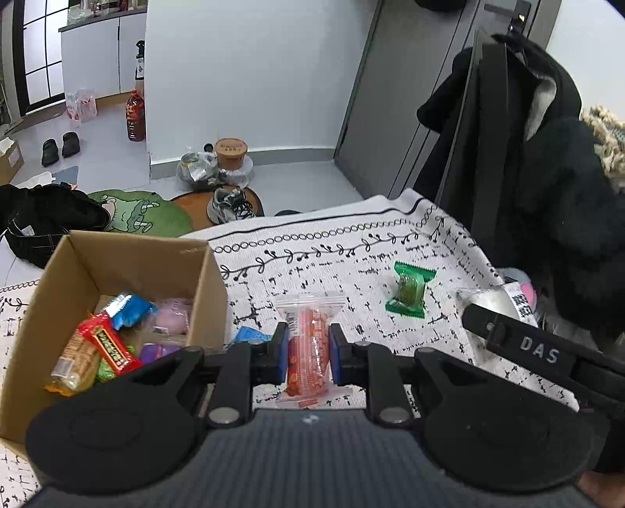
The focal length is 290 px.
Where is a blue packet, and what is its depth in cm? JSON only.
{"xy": [130, 309], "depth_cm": 23.4}
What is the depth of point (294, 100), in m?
1.161
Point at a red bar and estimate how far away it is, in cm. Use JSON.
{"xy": [109, 348], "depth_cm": 19.0}
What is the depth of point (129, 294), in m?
0.241
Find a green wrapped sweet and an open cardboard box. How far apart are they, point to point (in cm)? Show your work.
Green wrapped sweet: pixel (408, 289), depth ≈ 30.9 cm
Open cardboard box: pixel (210, 281), depth ≈ 21.7 cm
Difference in the image plane ≈ 18.8 cm
Depth difference = 30.9 - 21.7 = 9.2 cm
Distance = sqrt(difference in the image plane^2 + depth difference^2) = sqrt(18.8^2 + 9.2^2) = 20.9 cm
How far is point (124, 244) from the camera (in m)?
0.213
